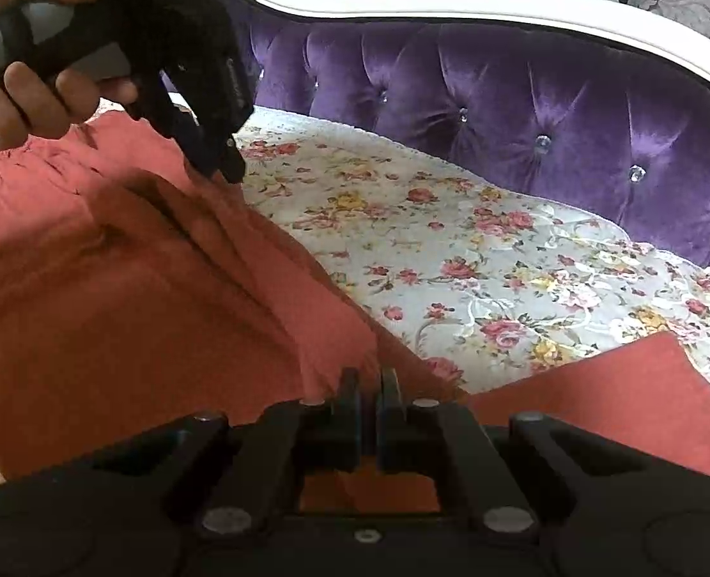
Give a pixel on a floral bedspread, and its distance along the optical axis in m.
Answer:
(494, 249), 0.366 m

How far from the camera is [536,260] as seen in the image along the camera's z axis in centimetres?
35.6

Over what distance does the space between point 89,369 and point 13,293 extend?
0.364ft

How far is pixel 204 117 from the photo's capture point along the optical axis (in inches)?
10.02

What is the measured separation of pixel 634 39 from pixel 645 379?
0.349 meters

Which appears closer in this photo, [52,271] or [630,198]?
[52,271]

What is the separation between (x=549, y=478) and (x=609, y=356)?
21.3 cm

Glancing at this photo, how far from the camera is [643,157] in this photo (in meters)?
0.387

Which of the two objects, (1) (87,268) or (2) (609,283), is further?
(2) (609,283)

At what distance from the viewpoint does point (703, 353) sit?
0.889 ft

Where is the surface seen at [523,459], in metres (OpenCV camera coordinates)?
(0.030, 0.031, 0.079)

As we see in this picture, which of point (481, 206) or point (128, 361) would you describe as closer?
point (128, 361)

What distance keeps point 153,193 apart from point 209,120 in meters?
0.124

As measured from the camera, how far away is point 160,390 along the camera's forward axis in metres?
0.230

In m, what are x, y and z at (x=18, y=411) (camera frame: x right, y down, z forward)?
(-0.183, 0.069, 0.206)

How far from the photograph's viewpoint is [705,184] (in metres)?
0.360

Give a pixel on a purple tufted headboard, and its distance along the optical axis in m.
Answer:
(494, 89), 0.446 m

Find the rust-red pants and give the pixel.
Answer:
(110, 313)

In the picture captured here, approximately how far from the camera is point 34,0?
148 mm

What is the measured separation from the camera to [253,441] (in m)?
0.080
